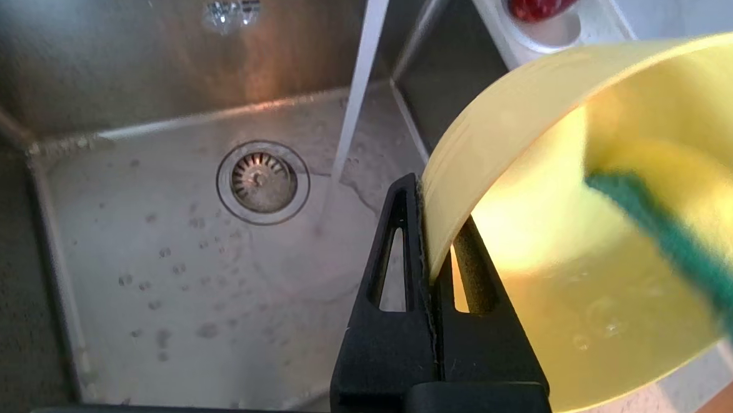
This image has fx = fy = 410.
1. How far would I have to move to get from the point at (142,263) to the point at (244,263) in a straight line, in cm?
11.3 centimetres
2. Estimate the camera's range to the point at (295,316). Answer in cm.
50.0 centimetres
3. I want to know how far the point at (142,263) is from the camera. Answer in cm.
48.5 centimetres
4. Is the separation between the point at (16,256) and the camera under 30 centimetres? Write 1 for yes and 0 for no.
0
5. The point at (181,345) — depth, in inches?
18.2 inches
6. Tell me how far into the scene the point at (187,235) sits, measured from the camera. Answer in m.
0.507 metres
